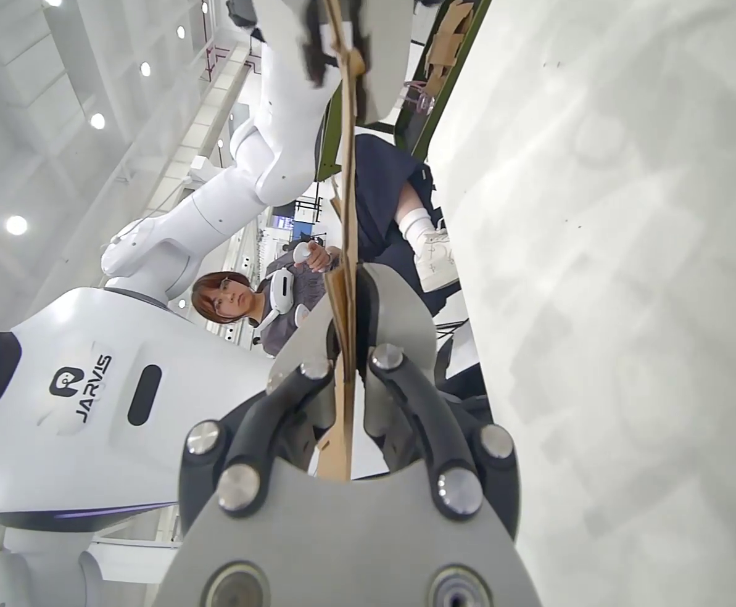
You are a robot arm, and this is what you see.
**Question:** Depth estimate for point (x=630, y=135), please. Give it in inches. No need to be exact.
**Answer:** Approx. 8 in

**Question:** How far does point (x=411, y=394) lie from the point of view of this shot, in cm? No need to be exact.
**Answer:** Approx. 8 cm

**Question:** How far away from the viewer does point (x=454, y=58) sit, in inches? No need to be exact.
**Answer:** Approx. 28 in

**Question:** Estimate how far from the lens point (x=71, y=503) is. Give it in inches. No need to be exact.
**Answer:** Approx. 11 in

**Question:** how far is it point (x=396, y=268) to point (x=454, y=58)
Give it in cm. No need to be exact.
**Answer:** Approx. 58 cm

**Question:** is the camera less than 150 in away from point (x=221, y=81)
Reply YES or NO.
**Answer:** NO

